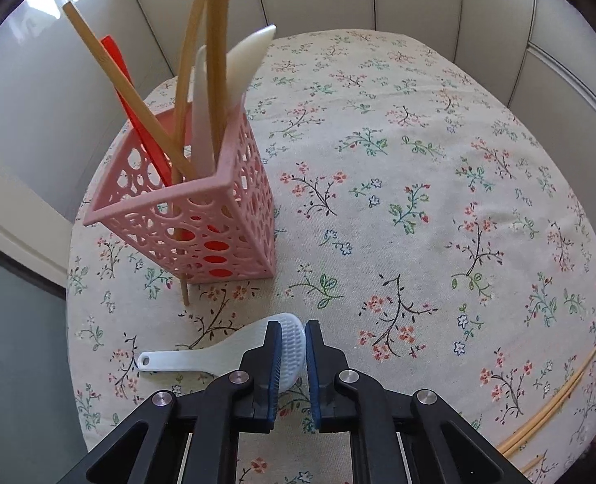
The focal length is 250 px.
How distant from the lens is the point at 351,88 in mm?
283

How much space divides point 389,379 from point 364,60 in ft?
1.42

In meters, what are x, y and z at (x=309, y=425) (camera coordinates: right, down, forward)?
(0.008, 0.109, 0.122)

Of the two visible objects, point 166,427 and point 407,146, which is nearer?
point 166,427

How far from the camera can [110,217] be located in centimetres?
8.6

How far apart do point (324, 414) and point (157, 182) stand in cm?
16.1

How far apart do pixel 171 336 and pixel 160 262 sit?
5.9cm

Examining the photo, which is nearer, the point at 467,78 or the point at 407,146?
the point at 407,146

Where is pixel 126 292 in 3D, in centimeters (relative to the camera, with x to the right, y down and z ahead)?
(-14.7, 4.1, 17.8)

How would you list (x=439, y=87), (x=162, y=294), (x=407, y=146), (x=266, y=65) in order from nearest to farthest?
(x=162, y=294) < (x=407, y=146) < (x=439, y=87) < (x=266, y=65)

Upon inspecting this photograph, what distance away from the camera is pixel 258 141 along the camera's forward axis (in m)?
0.24

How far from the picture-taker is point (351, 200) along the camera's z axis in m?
0.19

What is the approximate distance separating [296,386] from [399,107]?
298mm

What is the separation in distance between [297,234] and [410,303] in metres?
0.09

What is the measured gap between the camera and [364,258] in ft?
0.55

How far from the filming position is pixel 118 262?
19.3 centimetres

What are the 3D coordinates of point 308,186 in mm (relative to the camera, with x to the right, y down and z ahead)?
(8, -46, 204)

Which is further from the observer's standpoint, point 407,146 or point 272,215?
point 407,146

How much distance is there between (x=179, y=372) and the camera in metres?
0.14

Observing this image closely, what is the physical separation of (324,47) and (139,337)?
1.653 feet

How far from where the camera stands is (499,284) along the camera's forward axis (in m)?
0.14

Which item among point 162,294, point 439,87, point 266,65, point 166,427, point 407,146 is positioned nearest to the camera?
point 166,427

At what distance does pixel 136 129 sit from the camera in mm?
118
